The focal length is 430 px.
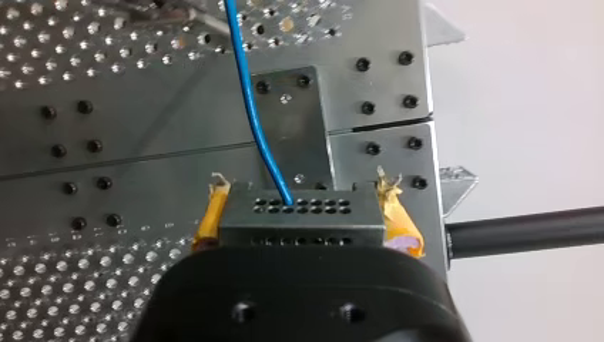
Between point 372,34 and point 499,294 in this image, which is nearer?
point 372,34

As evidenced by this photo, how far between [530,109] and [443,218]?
0.116 metres

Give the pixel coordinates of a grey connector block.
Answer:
[299, 214]

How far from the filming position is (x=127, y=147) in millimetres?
338

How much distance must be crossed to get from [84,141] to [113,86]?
50mm

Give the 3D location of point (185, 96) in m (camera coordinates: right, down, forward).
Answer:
(-0.090, -0.067, 0.329)

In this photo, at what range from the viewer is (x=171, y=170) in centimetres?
34.2

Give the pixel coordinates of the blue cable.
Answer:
[250, 93]

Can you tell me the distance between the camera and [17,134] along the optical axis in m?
0.341

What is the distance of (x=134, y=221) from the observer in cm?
34.8

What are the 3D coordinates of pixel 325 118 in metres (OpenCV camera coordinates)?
(0.017, -0.049, 0.331)

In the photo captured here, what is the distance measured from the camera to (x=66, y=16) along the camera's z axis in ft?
1.104

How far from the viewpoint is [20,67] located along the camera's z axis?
0.331 metres

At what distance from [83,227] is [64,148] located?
64mm

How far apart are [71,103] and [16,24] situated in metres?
0.074

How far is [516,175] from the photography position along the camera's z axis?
0.363 meters

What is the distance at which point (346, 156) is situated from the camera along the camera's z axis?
33.7 cm
